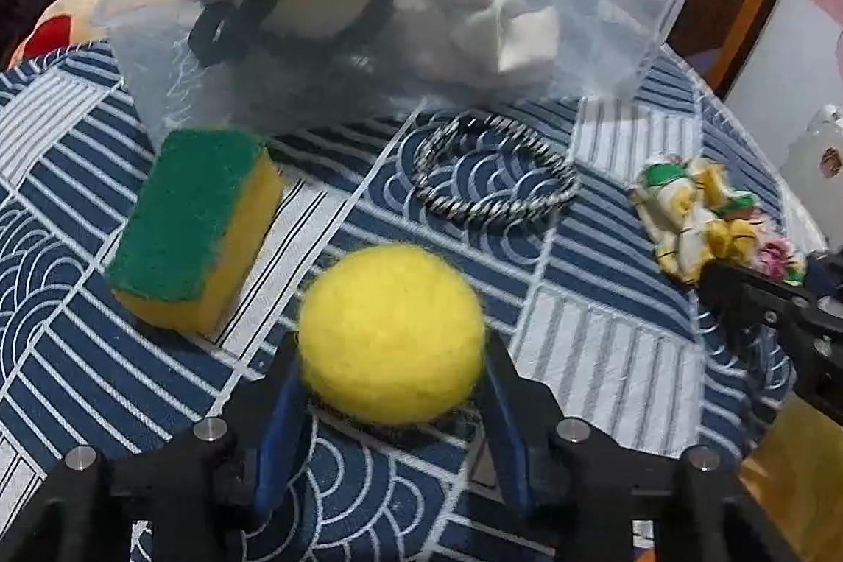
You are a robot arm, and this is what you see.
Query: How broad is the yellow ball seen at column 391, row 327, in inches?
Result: 1.8
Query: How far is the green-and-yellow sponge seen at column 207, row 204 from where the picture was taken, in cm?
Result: 12.6
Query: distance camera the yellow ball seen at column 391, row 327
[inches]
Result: 4.0
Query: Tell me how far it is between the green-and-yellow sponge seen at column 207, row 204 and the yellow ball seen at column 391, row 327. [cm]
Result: 6.7
